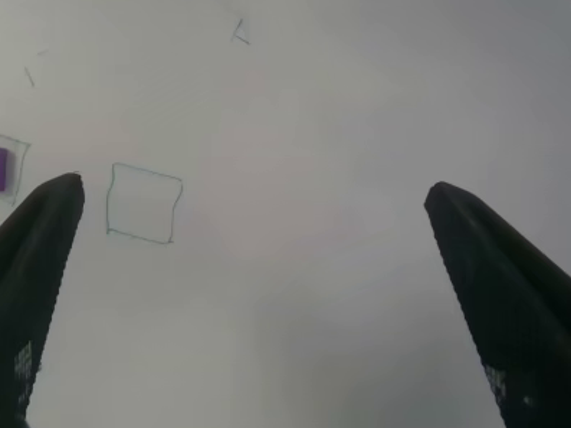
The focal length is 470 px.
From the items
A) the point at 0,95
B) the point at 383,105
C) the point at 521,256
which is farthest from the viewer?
the point at 383,105

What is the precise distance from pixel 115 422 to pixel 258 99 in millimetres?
257

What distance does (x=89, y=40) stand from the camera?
0.303m

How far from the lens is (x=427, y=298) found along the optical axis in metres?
0.372

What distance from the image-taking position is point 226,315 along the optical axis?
339 millimetres

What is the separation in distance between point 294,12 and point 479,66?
0.144 meters

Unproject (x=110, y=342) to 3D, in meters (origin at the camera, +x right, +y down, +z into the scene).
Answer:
(-0.126, 0.093, 0.322)

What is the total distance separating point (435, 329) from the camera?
0.375 metres

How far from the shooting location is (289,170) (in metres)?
0.341

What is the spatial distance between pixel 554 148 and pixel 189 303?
0.299 metres

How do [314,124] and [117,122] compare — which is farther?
[314,124]

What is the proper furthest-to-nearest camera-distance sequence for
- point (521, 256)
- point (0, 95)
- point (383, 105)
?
point (383, 105)
point (0, 95)
point (521, 256)

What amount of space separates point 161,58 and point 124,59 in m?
0.026

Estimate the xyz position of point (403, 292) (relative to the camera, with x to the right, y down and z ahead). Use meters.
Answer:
(0.087, 0.059, 0.367)

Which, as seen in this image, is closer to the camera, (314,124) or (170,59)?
(170,59)

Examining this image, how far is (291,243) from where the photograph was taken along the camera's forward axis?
1.134 feet

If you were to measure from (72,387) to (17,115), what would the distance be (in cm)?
19.6

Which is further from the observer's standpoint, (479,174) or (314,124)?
(479,174)

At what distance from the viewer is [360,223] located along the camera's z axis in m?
0.356

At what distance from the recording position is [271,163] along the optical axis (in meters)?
0.338

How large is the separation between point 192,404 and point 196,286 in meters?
0.089

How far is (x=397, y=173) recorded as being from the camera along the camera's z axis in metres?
0.359

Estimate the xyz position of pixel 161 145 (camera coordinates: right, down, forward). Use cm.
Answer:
(-8.7, -4.8, 31.9)
